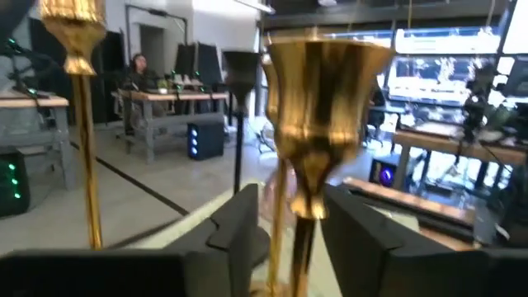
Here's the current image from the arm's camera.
1. What left-right and up-down translation of the end effector aligns it with the tall gold holder @ (327, 69), leaving depth alone?
0.3 centimeters right, 5.2 centimeters up
2. depth of the tall gold holder @ (327, 69)
5.4 centimeters
